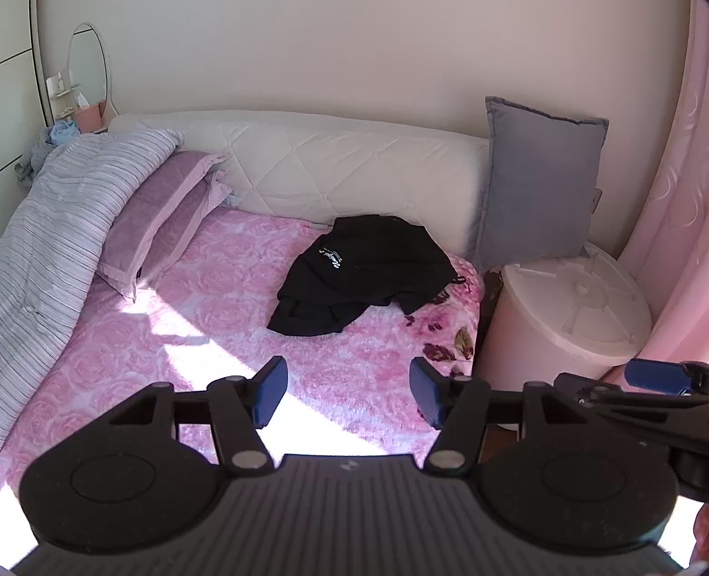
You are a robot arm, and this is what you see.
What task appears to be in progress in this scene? The robot appears to be about to handle the black garment lying on the bed.
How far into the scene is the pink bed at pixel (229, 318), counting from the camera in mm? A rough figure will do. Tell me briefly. 687 millimeters from the camera.
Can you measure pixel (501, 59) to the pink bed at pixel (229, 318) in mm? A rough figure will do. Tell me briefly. My estimate is 926 millimeters.
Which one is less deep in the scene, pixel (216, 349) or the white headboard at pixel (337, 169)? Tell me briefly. Should be pixel (216, 349).
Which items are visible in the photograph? Bed, black garment, pillows, striped bedding, headboard, mirror, lidded pink bin, curtain, and robot grippers.
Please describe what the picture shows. The picture shows a robot's black gripper in front of a sunlit bed with pink floral bedding, on which a black garment lies near a padded white headboard.
